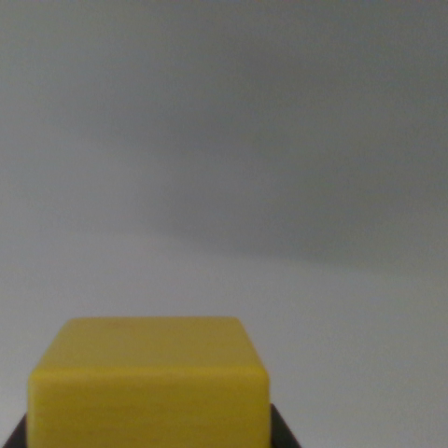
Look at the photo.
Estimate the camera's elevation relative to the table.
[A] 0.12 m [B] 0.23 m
B
